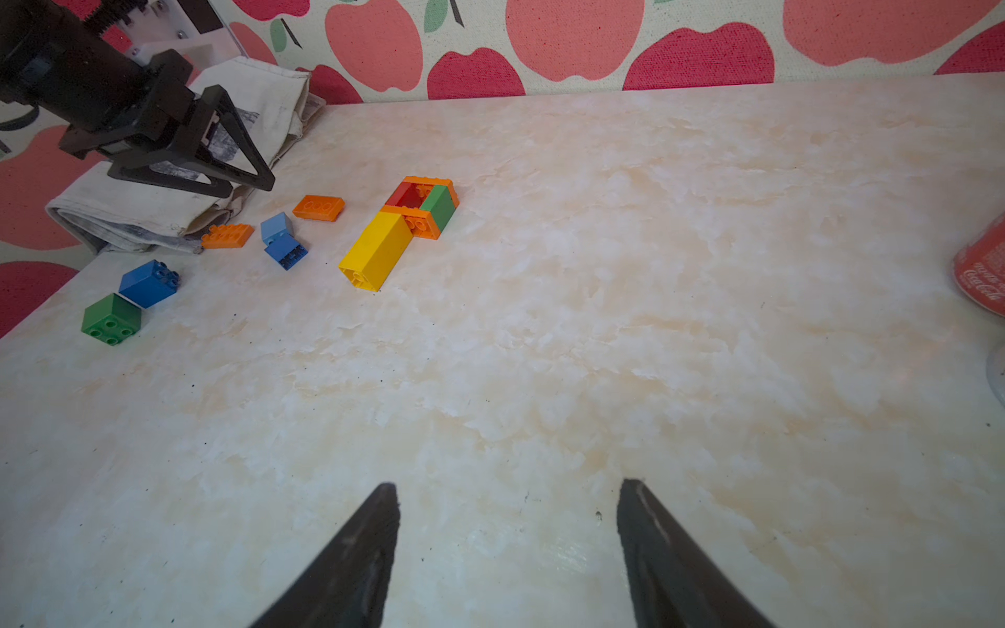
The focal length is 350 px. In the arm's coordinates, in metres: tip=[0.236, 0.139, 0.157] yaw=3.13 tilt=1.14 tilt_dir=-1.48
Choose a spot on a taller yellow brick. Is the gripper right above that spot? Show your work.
Taller yellow brick: at (375, 254)
Where the gripper would land: (557, 557)
Offset right in the picture: about -0.165 m
Offset up in the picture: about 0.238 m
Picture right, in the arm's axes = (cos(yaw), sin(yaw)) = (cos(3.13), sin(3.13)) = (-1.000, 0.012)
Picture up, in the arm's axes = (-sin(yaw), cos(yaw)) = (-0.012, -1.000)
Move = offset right * picture right + offset up * picture up = -0.165 * (-1.000, 0.012) + 0.238 * (-0.012, -1.000) = (0.162, -0.240) m
Goal = tip + move = (0.236, 0.139) + (0.162, -0.240) = (0.398, -0.101) m
Length of the move = sqrt(0.162^2 + (-0.240)^2) = 0.290 m
Lined up (within 0.02 m)? 0.290 >= 0.02, so no
